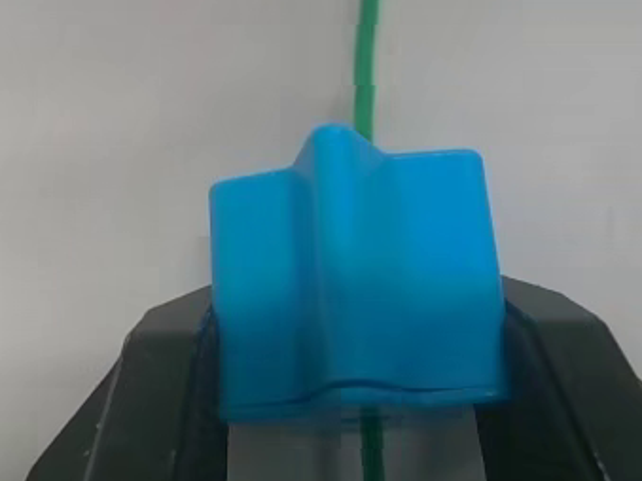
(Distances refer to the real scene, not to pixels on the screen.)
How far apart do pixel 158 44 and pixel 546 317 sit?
0.08 m

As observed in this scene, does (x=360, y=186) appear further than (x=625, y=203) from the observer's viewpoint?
No

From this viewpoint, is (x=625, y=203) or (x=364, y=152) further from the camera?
(x=625, y=203)

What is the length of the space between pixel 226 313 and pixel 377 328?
18mm

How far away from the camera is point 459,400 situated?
3.00 inches

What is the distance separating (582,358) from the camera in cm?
7.1

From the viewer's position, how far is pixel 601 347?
72mm

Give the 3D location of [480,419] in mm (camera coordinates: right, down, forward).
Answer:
(19, 21, 89)

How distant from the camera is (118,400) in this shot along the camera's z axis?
6.8cm

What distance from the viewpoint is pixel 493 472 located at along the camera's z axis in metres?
0.09

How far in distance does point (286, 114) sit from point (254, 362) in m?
0.05

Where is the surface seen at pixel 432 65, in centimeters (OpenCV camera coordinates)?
(1.7, -2.8, 11.8)

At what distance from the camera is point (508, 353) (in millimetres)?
78

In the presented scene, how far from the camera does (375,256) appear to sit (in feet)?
0.26

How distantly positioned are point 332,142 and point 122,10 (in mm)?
67

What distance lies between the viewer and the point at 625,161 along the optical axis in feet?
0.38

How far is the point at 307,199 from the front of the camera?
8.3cm

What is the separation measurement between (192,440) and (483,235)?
0.126 feet

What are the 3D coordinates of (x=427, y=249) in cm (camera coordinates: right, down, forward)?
(1.1, 0.1, 8.1)

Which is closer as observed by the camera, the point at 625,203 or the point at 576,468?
the point at 576,468
